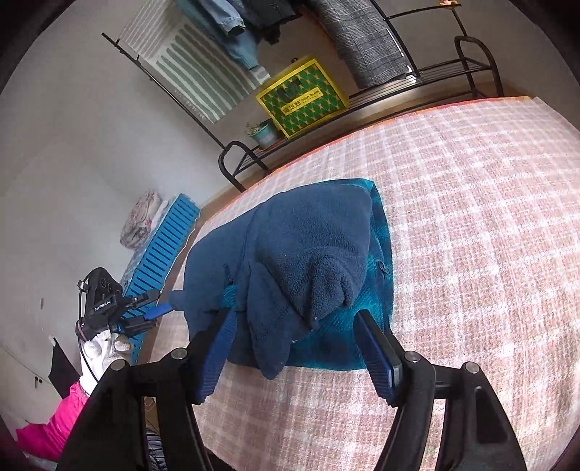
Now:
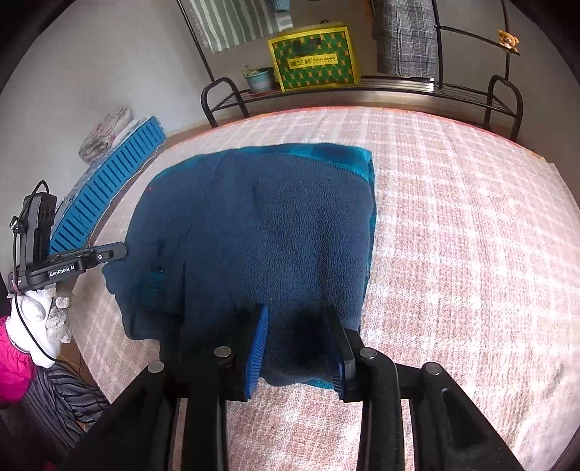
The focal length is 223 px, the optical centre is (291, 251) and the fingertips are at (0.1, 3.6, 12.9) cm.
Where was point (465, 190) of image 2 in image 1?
[461, 171]
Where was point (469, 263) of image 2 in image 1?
[479, 236]
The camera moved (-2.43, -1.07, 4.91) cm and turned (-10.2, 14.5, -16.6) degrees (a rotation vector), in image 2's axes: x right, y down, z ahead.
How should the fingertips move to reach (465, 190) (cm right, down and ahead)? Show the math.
Same point in image 1: (461, 171)
Lens distortion: large, but it mostly cancels out here
With the camera's turn undone = (461, 171) rotated by (10.2, -14.5, 16.6) degrees = (411, 181)
Parallax in x = 411 - 465 = -54 px
Pixels from centre = 411 - 291 = 120 px
Depth = (focal length × move right - pixels from centre × move ahead) / parallax = (223 × (-2.43) - 120 × 4.91) / (-54) = (-541.89 - 589.2) / (-54) = -1131.09 / (-54) = 20.9 cm
Right of the camera ≈ 21.9 cm
Down from the camera ≈ -7.7 cm
From the fingertips = (right, down, depth) - fingertips = (21.9, -7.7, 20.9) - (0.1, 3.6, 12.9) = (21.8, -11.3, 8.0) cm
Between the fingers? no
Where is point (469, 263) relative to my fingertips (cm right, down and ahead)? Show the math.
Same point in image 1: (479, 236)
Lens distortion: large, but it mostly cancels out here
With the camera's turn undone = (479, 236) rotated by (10.2, -14.5, 16.6) degrees = (402, 241)
Parallax in x = 402 - 469 = -67 px
Pixels from centre = 402 - 291 = 111 px
Depth = (focal length × move right - pixels from centre × move ahead) / parallax = (223 × (-2.43) - 111 × 4.91) / (-67) = (-541.89 - 545.01) / (-67) = -1086.9 / (-67) = 16.2 cm
Right of the camera ≈ 17.1 cm
Down from the camera ≈ 1.2 cm
From the fingertips = (right, down, depth) - fingertips = (17.1, 1.2, 16.2) - (0.1, 3.6, 12.9) = (17.0, -2.4, 3.3) cm
Between the fingers? no
